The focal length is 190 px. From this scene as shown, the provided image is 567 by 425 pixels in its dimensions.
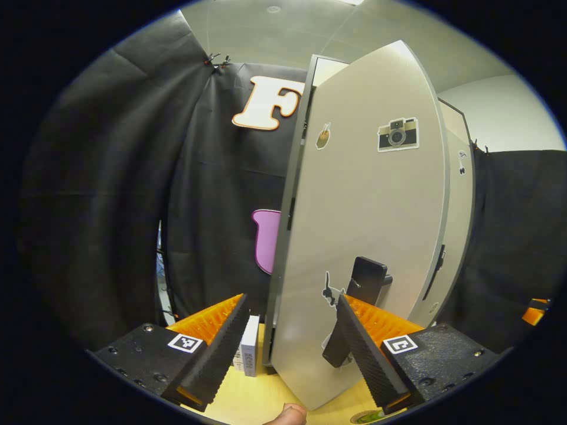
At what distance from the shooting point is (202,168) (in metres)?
0.636

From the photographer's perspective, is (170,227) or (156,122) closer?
(156,122)

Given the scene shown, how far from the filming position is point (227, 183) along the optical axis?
668 mm

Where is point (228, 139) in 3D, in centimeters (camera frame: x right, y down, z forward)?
(-21.0, -30.9, 63.9)

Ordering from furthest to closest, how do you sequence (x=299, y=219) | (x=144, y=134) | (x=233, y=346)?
(x=144, y=134)
(x=299, y=219)
(x=233, y=346)

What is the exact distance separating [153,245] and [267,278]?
46.2 centimetres

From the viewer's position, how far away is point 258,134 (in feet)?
2.101

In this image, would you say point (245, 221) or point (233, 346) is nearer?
point (233, 346)

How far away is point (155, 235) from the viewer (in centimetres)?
53.8

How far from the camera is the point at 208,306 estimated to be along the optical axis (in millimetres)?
694

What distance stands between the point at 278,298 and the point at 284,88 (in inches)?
32.24

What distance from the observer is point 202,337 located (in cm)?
7.4

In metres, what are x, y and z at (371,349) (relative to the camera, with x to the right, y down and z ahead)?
(0.040, 0.073, 0.059)

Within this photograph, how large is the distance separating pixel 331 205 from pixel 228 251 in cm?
56.8

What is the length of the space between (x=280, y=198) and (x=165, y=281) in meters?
0.606

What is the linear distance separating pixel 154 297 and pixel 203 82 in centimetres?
99.3

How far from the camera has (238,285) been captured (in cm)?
70.9

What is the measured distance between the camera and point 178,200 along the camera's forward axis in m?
0.603

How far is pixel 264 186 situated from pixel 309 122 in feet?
1.281

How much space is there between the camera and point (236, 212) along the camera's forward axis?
2.253 ft

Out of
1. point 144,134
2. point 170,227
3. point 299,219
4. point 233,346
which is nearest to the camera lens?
point 233,346

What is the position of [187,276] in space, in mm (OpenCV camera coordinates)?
(-384, 284, 641)
